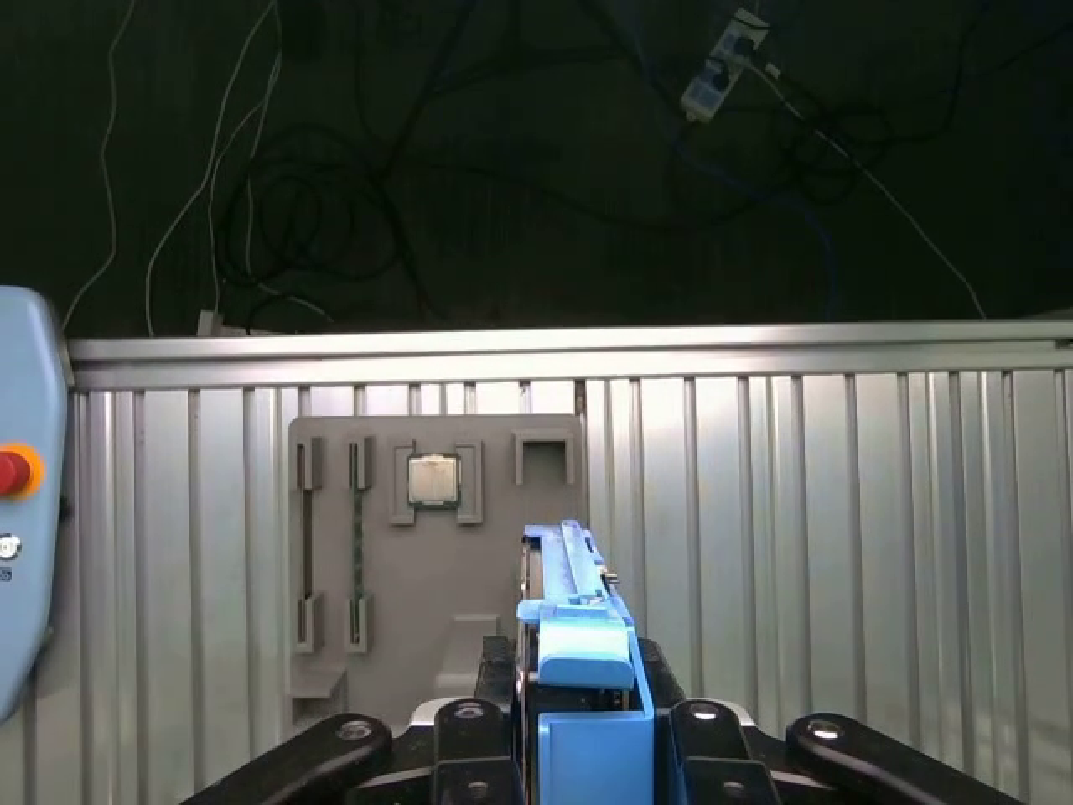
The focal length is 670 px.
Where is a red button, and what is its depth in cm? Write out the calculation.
Pixel: (17, 470)
Edge pixels: (15, 453), (15, 495)
Size in the image = 495 - 453 = 42 px
Actual size ≈ 2.7 cm
Depth = focal length * actual size / size in the image = 670 * 2.7 / 42 = 43.1 cm
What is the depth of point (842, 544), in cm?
48.6
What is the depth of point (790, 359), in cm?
48.7
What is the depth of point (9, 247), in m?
1.318
